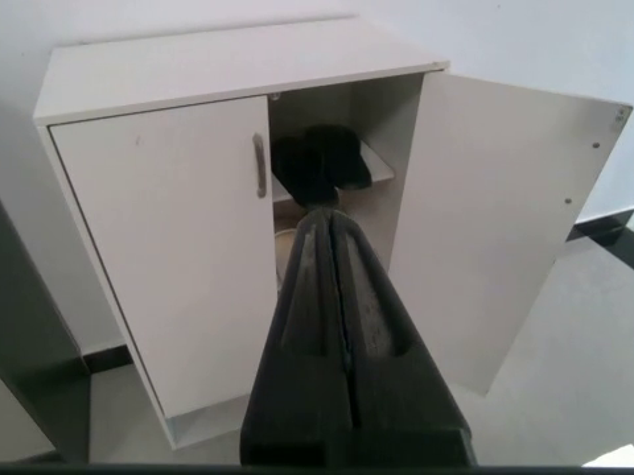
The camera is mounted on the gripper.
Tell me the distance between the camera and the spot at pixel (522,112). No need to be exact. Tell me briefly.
Roughly 56 cm from the viewpoint.
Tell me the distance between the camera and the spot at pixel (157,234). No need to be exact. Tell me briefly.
I'd say 58 cm.
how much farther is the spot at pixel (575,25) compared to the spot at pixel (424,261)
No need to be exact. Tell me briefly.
Estimated 22 cm.
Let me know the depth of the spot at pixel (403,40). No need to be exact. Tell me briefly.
I'd estimate 65 cm.
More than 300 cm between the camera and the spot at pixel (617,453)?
No.
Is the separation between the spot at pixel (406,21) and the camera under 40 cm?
No.
